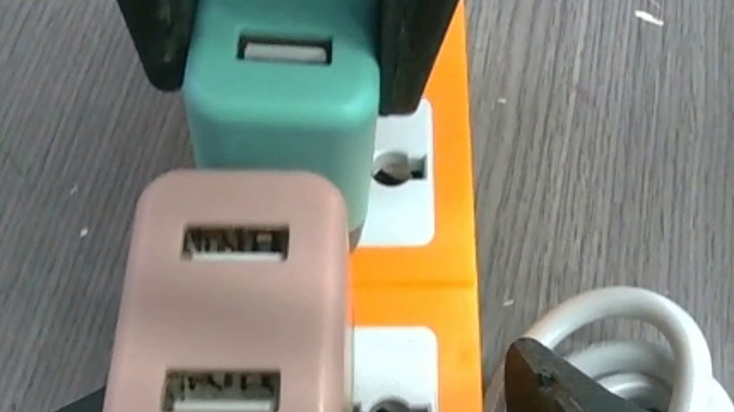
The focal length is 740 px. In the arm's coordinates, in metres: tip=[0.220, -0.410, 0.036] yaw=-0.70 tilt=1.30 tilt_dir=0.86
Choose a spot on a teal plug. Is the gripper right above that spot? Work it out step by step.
Teal plug: pixel (279, 88)
Spot straight below the gripper: (360, 351)
Offset right in the image: about -0.013 m
Offset up in the image: about 0.014 m
Image right, in the arm's axes = (cos(yaw), sin(yaw)) = (cos(-0.70), sin(-0.70)) = (0.765, -0.644)
Image up, in the arm's axes = (-sin(yaw), cos(yaw)) = (0.644, 0.765)
Move = offset right * image right + offset up * image up = -0.013 * (0.765, -0.644) + 0.014 * (0.644, 0.765) = (-0.001, 0.019) m
Target = tip + move = (0.220, -0.410) + (-0.001, 0.019) = (0.219, -0.391) m
Distance to move = sqrt((-0.001)^2 + 0.019^2) = 0.019 m
Lined up (within 0.02 m)? 0.019 < 0.02, so yes
